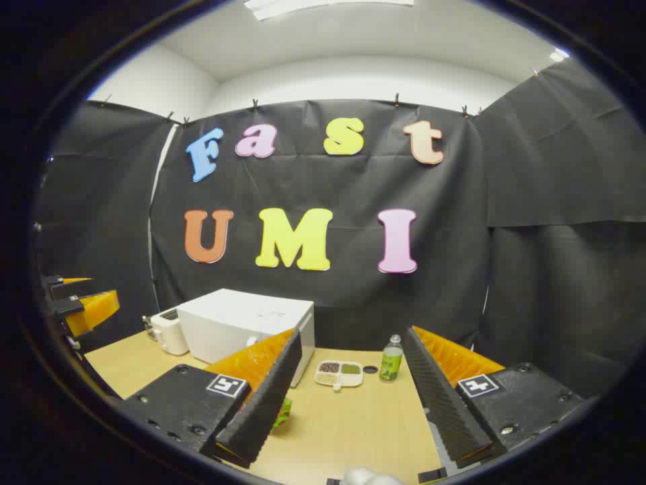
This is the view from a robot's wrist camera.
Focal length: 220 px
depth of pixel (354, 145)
Approx. 95 centimetres.
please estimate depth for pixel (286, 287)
Approx. 99 centimetres.
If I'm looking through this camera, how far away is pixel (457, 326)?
Approx. 81 centimetres.
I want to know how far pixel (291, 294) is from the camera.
Approx. 99 centimetres.
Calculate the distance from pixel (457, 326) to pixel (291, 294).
Approx. 83 centimetres.
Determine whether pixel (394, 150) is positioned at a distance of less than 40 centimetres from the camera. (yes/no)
No.
